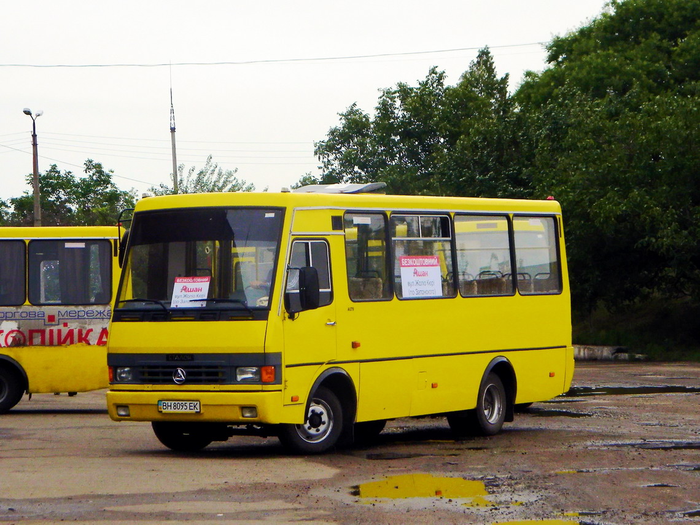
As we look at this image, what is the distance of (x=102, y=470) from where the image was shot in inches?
422

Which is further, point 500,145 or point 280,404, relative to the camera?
point 500,145

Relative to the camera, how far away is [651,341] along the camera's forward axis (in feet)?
126

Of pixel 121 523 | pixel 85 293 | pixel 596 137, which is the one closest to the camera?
pixel 121 523

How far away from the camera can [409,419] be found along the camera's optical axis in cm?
1730

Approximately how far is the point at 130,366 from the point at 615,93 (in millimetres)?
35637

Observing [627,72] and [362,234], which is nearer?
[362,234]

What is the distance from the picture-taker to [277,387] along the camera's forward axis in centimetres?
1128

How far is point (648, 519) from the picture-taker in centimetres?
811

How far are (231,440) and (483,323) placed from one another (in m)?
3.40

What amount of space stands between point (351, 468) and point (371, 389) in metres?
1.75

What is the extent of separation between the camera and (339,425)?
12094mm

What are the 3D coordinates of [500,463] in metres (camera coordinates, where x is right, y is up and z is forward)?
(1.46, -1.96, 11.34)

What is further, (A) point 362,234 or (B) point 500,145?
(B) point 500,145

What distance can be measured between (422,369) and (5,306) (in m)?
8.19

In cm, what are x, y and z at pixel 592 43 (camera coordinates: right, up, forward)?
(1013, 914, 4869)

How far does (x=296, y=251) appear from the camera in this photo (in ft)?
38.7

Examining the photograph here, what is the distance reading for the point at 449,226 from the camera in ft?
45.8

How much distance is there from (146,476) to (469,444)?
14.5 feet

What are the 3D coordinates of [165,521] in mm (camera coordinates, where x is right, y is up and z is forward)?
(-1264, -1771, 7980)

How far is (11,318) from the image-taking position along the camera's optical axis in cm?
1839

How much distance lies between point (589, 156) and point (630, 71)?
35.5 ft

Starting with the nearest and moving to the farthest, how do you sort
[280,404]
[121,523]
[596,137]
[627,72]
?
[121,523], [280,404], [596,137], [627,72]
